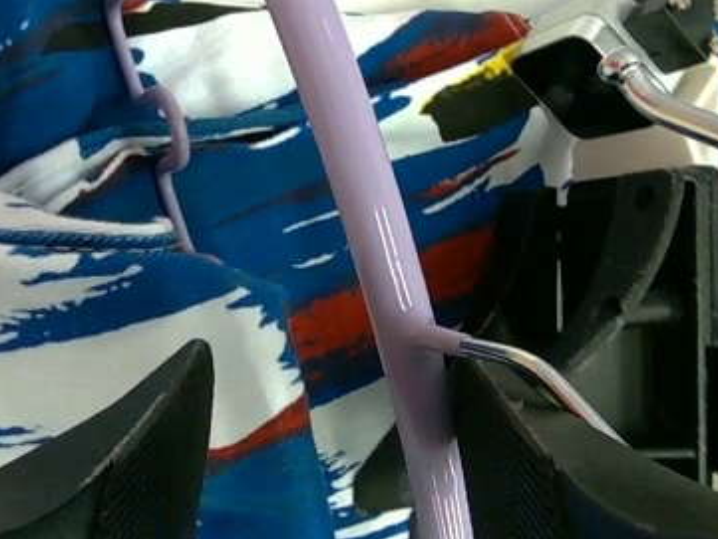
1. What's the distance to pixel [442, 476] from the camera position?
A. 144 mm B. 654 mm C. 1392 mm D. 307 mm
A.
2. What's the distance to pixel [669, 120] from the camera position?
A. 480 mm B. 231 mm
B.
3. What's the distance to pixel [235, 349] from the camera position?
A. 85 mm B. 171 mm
B.
